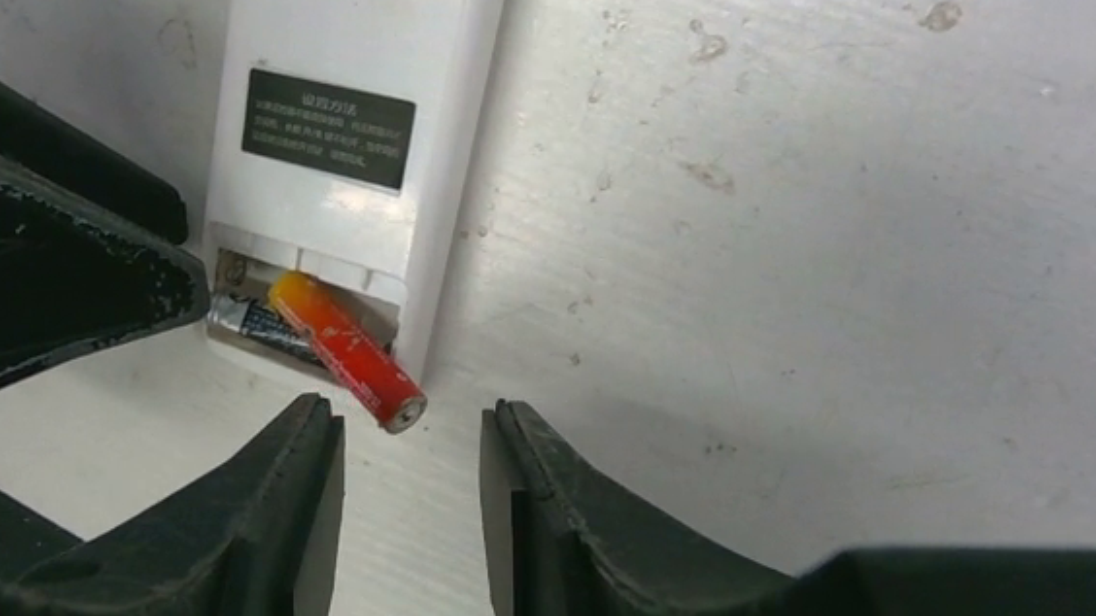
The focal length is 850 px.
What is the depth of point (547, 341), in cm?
17.8
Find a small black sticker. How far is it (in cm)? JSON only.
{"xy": [333, 129], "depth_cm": 16.6}
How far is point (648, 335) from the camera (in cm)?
17.0
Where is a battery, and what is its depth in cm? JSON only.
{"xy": [356, 358], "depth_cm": 16.9}
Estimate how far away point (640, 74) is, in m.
0.159
